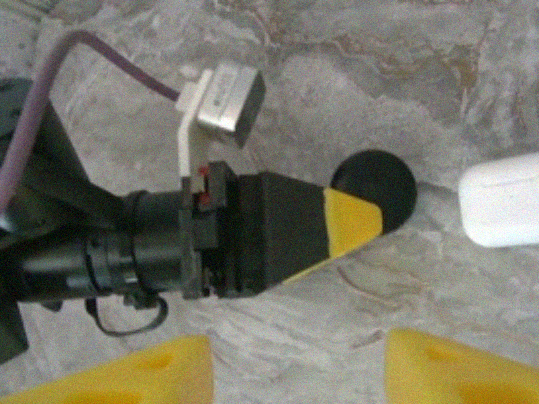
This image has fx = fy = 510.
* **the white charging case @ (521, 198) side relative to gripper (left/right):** Right.
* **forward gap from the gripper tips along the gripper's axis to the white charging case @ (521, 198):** 14.4 centimeters.
